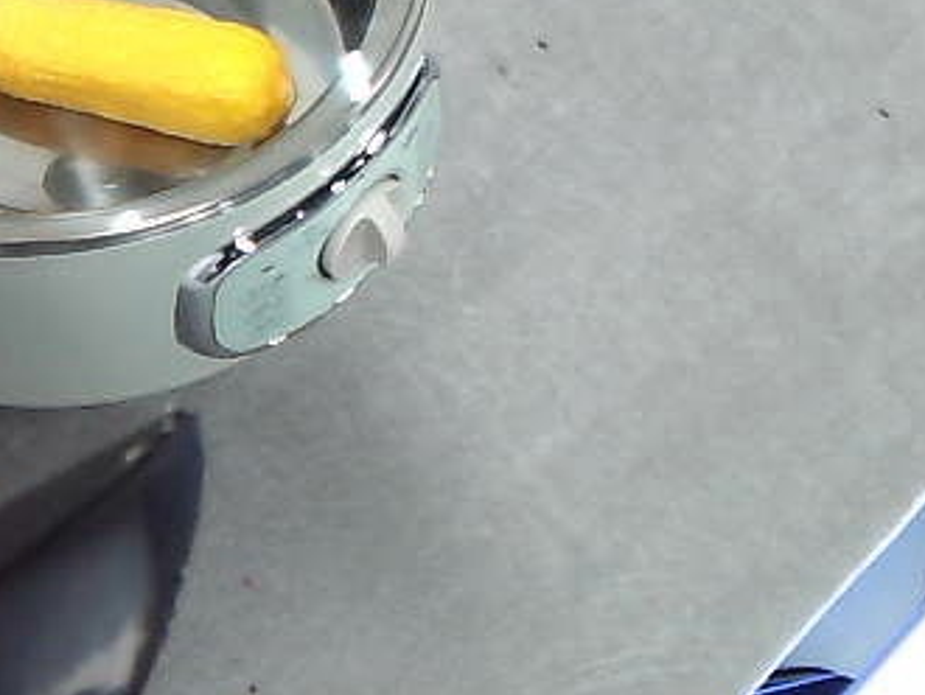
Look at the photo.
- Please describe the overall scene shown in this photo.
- A rounded, pale green container with a shiny metallic rim and a control knob stands at the upper left, with an elongated item inside it. A dark object is partly visible at the lower left, and a blue and white object enters at the lower right. Much of the remaining view is an open surface with a few small specks.
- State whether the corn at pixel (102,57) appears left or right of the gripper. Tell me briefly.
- Left, as far as I can tell.
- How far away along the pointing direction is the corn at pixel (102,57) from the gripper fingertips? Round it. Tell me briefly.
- Looks like 12 in.
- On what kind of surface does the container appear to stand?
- A plain grey surface
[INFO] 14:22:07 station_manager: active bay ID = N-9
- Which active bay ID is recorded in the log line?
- N-9
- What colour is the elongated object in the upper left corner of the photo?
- The elongated object is yellow.
